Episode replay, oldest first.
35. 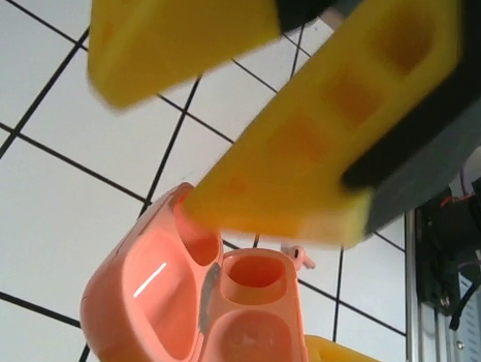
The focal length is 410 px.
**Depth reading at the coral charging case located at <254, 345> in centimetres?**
~7.3 centimeters

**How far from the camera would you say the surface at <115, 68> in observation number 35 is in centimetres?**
~10.1 centimeters

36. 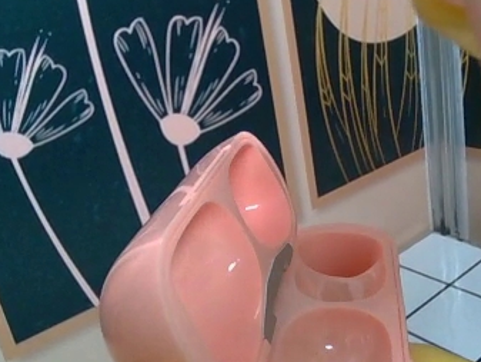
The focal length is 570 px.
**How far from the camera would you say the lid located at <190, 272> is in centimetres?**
~6.8 centimeters

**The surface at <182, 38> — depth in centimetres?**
~54.1 centimeters

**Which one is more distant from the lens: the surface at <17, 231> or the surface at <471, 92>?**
The surface at <471, 92>

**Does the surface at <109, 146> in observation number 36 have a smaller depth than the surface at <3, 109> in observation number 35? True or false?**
False

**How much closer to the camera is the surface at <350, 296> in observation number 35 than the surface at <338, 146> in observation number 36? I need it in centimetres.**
29.6 centimeters

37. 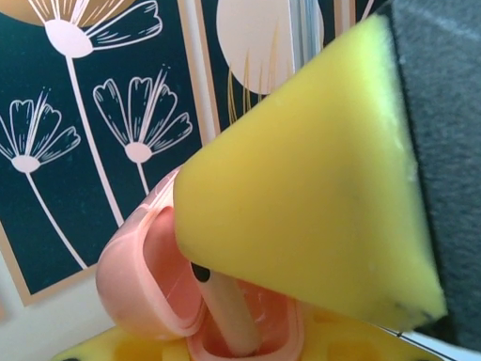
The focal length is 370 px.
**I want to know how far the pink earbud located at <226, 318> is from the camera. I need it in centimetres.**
~6.6 centimeters

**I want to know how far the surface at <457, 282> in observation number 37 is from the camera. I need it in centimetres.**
~3.5 centimeters

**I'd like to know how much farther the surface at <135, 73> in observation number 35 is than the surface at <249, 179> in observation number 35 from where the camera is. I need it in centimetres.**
~2.7 centimeters

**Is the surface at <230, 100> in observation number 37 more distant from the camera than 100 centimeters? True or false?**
False

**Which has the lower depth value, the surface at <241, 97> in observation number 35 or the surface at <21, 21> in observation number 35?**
The surface at <21, 21> in observation number 35

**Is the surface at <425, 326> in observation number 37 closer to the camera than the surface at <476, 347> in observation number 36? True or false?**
True

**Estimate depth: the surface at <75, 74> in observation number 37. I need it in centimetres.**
~46.6 centimeters

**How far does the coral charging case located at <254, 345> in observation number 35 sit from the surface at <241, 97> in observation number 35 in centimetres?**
~36.5 centimeters

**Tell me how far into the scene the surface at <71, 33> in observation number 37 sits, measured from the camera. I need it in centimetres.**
~45.4 centimeters

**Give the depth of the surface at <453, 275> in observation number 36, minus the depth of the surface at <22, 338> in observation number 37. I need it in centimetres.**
19.4 centimeters

